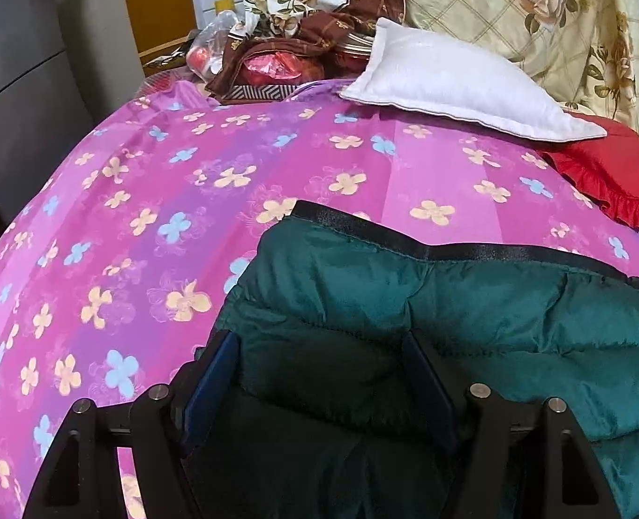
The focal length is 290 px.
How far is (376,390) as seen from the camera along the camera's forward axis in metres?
0.107

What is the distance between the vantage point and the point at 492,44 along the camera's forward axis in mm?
464

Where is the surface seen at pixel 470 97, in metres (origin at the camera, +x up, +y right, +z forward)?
(0.239, 0.223, 0.333)

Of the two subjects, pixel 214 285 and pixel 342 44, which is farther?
pixel 342 44

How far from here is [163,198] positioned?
0.976 ft

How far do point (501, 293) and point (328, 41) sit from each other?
0.612 m

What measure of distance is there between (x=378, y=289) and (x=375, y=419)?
0.059 meters

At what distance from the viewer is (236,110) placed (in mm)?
451

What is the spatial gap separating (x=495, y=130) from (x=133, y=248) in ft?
1.689

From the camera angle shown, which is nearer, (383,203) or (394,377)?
(394,377)

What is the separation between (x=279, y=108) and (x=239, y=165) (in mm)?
178

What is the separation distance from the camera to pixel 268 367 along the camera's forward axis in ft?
0.371

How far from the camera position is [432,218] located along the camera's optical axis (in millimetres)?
248

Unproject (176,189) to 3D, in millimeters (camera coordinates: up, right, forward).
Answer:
(83, -170, 306)

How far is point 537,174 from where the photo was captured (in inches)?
11.49

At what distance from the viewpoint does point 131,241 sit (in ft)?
0.844

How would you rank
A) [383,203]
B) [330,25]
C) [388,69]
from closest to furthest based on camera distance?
[383,203], [388,69], [330,25]

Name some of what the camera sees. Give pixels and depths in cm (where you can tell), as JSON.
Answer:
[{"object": "green jacket", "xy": [485, 319]}, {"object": "bed", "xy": [134, 226], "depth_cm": 27.2}]
